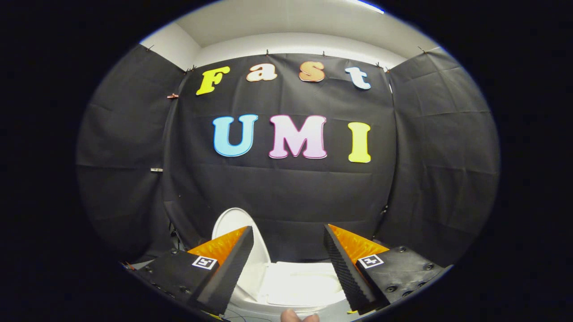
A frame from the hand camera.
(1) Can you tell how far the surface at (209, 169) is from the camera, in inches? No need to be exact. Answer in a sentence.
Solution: Seen from the camera, the surface at (209, 169) lies at a depth of 36 in.
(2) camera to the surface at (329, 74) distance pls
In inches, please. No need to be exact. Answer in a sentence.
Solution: The distance from the camera to the surface at (329, 74) is 34 in.
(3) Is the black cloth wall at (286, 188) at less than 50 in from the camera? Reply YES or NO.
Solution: YES.
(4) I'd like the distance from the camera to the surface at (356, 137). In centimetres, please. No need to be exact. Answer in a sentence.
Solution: The depth of the surface at (356, 137) is 87 cm.
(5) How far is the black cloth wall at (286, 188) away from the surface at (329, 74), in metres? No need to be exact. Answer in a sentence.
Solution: The vector from the black cloth wall at (286, 188) to the surface at (329, 74) has a length of 1.01 m.
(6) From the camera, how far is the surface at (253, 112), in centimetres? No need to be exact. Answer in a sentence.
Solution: In this image, the depth of the surface at (253, 112) is roughly 89 cm.
